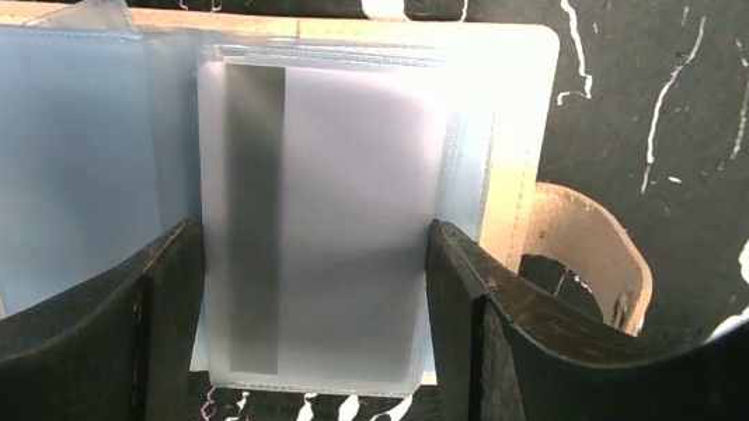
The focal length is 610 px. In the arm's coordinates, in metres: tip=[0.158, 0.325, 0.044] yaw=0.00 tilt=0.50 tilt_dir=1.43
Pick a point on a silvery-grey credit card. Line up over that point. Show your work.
Silvery-grey credit card: at (340, 187)
Going straight down, the gripper lands at: (313, 232)
Error right in the picture ≈ 0.007 m
Error up in the picture ≈ 0.012 m
Picture right, in the arm's axes = (cos(yaw), sin(yaw)) = (cos(0.00), sin(0.00)) = (1.000, 0.000)
Picture up, in the arm's axes = (-sin(yaw), cos(yaw)) = (0.000, 1.000)
Move = error right · picture right + error up · picture up = 0.007 · (1.000, 0.000) + 0.012 · (0.000, 1.000) = (0.007, 0.012) m
Goal = tip + move = (0.158, 0.325) + (0.007, 0.012) = (0.165, 0.337) m
Distance to move = √(0.007² + 0.012²) = 0.014 m
Already lined up (within 0.02 m)? 0.014 < 0.02, so yes
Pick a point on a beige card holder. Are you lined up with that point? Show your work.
Beige card holder: at (515, 101)
Going straight down, the gripper lands at: (313, 232)
Error right in the picture ≈ 0.055 m
Error up in the picture ≈ 0.027 m
Picture right, in the arm's axes = (cos(yaw), sin(yaw)) = (cos(0.00), sin(0.00)) = (1.000, 0.000)
Picture up, in the arm's axes = (-sin(yaw), cos(yaw)) = (0.000, 1.000)
Move = error right · picture right + error up · picture up = 0.055 · (1.000, 0.000) + 0.027 · (0.000, 1.000) = (0.055, 0.027) m
Goal = tip + move = (0.158, 0.325) + (0.055, 0.027) = (0.213, 0.352) m
Distance to move = √(0.055² + 0.027²) = 0.061 m
Lined up (within 0.02 m)? 0.061 ≥ 0.02, so no
